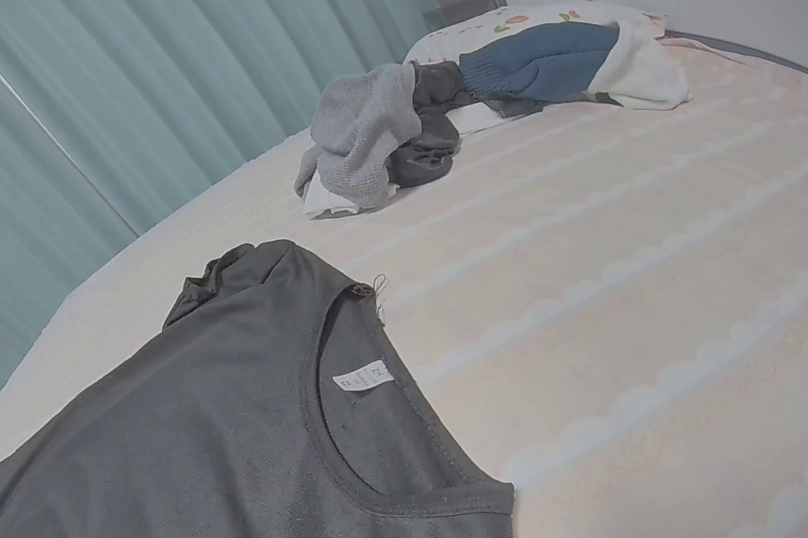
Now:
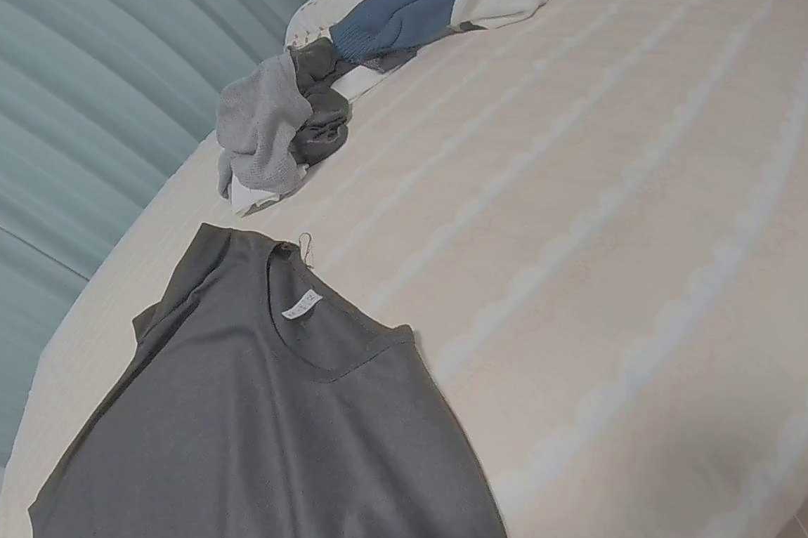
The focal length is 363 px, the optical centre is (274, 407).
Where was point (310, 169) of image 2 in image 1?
[402, 191]
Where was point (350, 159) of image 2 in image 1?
[450, 192]
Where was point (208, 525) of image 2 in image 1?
out of view
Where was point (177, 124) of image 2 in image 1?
[272, 115]
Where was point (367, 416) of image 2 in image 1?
[399, 508]
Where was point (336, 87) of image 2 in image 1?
[450, 116]
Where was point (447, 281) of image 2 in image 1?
[540, 369]
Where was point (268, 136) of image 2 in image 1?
[367, 141]
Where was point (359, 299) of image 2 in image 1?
[425, 354]
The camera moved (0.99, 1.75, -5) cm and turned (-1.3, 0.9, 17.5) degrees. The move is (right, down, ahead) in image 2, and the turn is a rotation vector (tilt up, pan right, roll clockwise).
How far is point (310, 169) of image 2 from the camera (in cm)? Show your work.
Match in image 1: (402, 191)
Lens distortion: too large to triangulate
Depth ≈ 39.3 cm
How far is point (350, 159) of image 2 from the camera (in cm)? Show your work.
Match in image 1: (450, 192)
Lens distortion: too large to triangulate
Depth ≈ 34.4 cm
